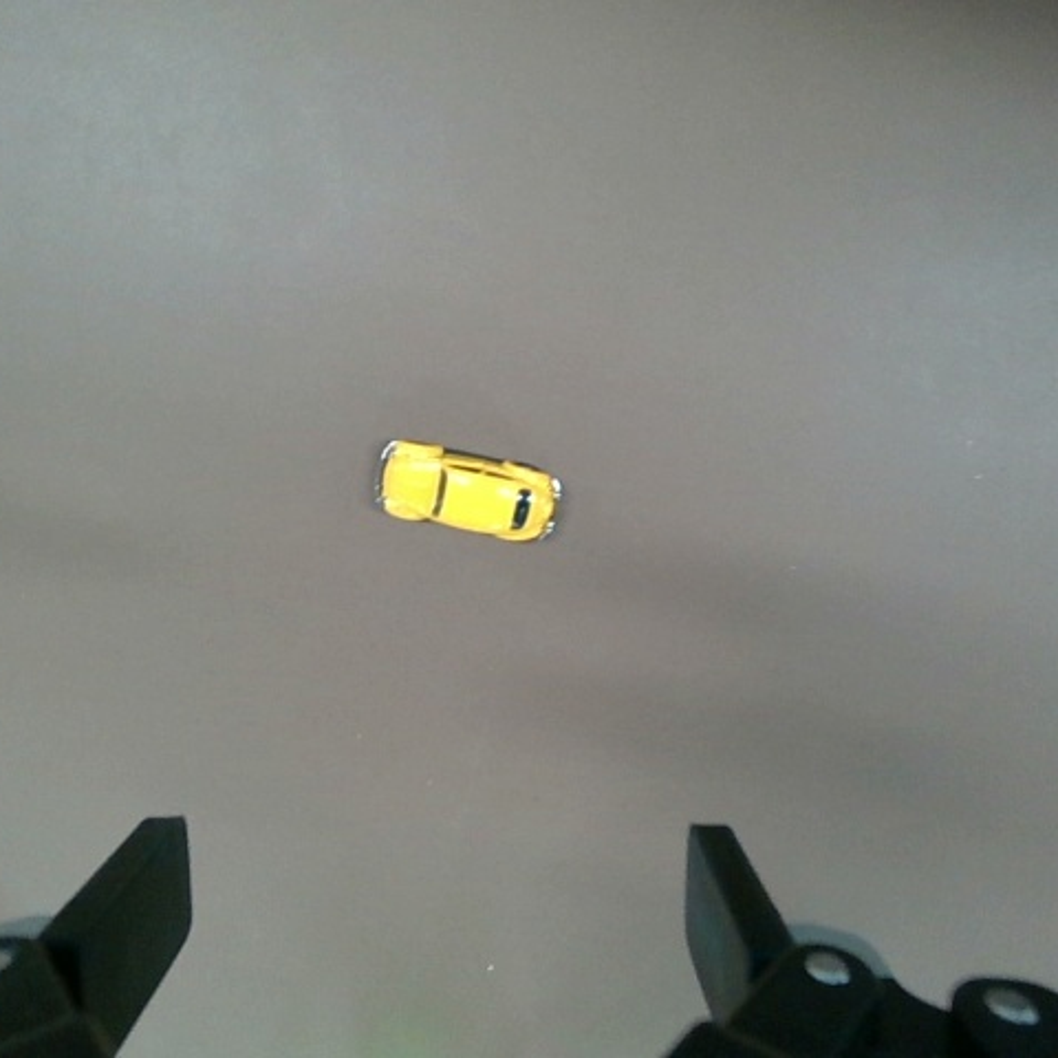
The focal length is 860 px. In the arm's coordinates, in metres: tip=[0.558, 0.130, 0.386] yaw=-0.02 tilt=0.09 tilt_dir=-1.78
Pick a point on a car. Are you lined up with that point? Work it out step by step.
Car: at (470, 494)
Going straight down, the gripper lands at: (487, 511)
Offset right in the image ≈ -0.009 m
Offset up in the image ≈ 0.011 m
Image right, in the arm's axes = (cos(yaw), sin(yaw)) = (cos(-0.02), sin(-0.02)) = (1.000, -0.020)
Image up, in the arm's axes = (-sin(yaw), cos(yaw)) = (0.020, 1.000)
Move = offset right · image right + offset up · image up = -0.009 · (1.000, -0.020) + 0.011 · (0.020, 1.000) = (-0.009, 0.011) m
Goal = tip + move = (0.558, 0.130) + (-0.009, 0.011) = (0.549, 0.141) m
Length of the move = √((-0.009)² + 0.011²) = 0.014 m
Lined up (within 0.02 m)? 0.014 < 0.02, so yes
